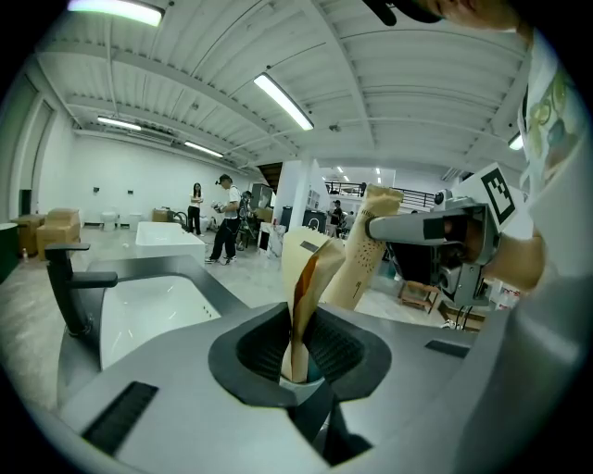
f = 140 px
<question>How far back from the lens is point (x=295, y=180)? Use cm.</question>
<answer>Estimated at 436.5 cm.</answer>
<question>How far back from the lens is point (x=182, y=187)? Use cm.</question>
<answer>Estimated at 406.8 cm.</answer>
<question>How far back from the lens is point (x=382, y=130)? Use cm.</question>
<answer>Estimated at 209.1 cm.</answer>
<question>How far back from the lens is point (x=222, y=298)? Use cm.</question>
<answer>Estimated at 40.3 cm.</answer>
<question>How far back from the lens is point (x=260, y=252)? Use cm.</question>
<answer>Estimated at 360.5 cm.</answer>
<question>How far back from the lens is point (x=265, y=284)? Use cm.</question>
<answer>Estimated at 216.9 cm.</answer>
